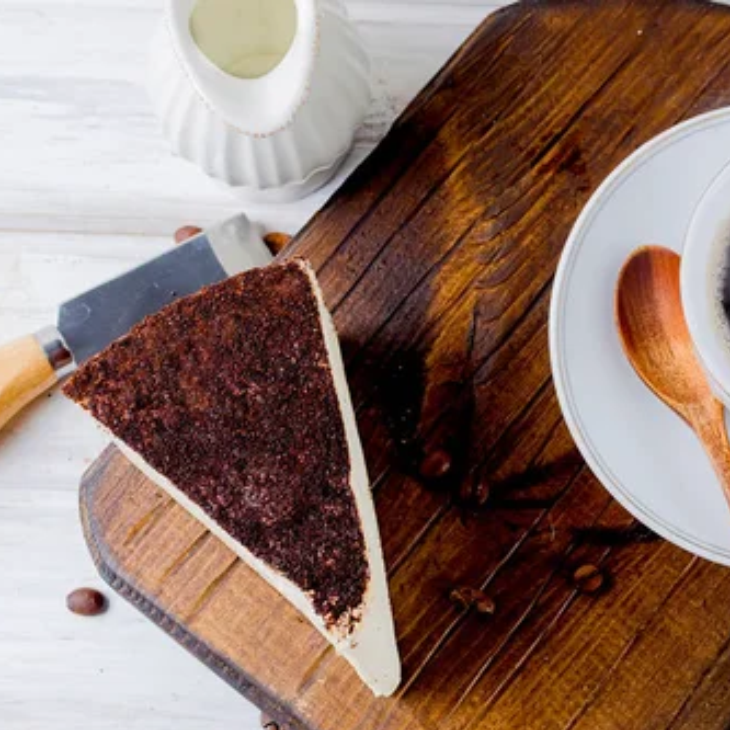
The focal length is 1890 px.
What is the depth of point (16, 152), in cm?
64.9
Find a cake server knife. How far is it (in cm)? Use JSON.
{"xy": [47, 356], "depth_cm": 61.9}
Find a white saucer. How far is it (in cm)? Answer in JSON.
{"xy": [665, 448], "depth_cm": 55.6}
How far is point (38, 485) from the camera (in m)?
0.646
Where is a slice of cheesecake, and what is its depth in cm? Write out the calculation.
Location: (257, 446)
Endpoints: (174, 305), (397, 682)
Size in pixels = sqrt((397 - 174)^2 + (682 - 305)^2) = 438 px
Real size: about 13.3 cm
Distance = focal length * real size / size in pixels = 1890 * 13.3 / 438 = 57.4 cm
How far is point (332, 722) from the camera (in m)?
0.585
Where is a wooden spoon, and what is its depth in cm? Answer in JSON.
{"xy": [706, 417], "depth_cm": 54.7}
